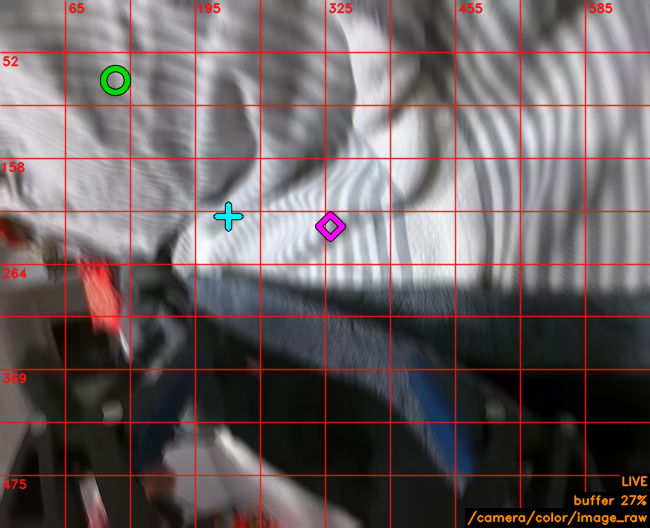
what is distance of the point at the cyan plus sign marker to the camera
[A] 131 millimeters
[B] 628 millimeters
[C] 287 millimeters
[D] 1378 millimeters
[C] 287 millimeters
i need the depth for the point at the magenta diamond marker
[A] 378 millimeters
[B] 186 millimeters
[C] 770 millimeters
[B] 186 millimeters
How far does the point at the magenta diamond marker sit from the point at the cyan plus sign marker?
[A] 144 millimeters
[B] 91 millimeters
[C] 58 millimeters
[A] 144 millimeters
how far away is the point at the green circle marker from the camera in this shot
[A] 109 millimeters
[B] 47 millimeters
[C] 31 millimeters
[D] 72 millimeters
[A] 109 millimeters
